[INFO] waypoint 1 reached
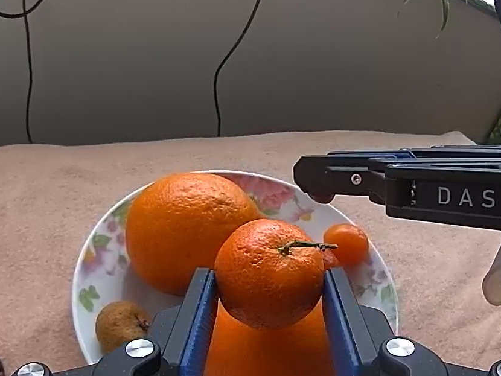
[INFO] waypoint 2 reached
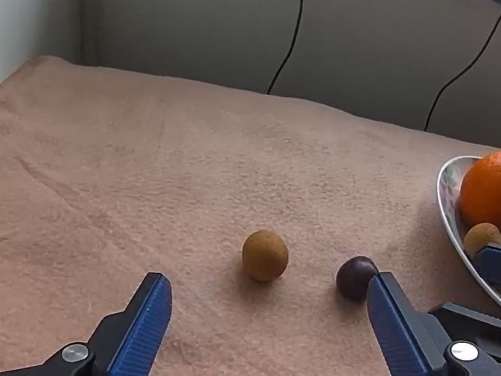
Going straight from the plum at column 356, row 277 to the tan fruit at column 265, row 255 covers 0.051 metres.
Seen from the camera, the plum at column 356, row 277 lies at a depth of 0.190 metres.
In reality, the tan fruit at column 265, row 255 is 0.024 metres wide.
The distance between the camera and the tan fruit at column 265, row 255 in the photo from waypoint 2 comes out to 0.185 metres.
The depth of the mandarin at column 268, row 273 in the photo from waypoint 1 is 0.107 metres.
